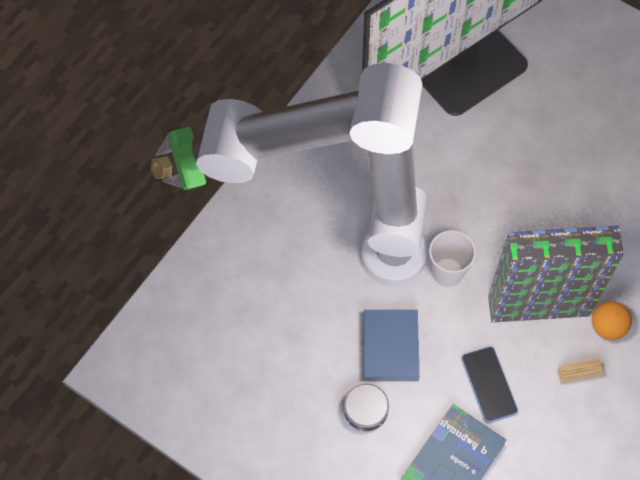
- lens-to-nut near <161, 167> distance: 216 cm.
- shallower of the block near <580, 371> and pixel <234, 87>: The block near <580, 371>.
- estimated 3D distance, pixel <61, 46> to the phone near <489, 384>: 199 cm.
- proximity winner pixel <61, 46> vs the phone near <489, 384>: The phone near <489, 384>.
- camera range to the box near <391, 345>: 225 cm.
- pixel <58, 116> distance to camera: 353 cm.
